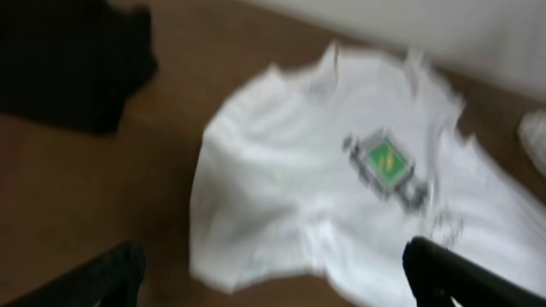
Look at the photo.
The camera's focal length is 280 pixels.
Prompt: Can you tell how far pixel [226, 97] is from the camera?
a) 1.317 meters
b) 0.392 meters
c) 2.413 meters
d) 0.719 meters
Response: b

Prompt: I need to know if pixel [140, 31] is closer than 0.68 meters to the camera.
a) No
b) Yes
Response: b

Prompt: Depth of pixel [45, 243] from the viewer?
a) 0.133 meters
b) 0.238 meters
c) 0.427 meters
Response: b

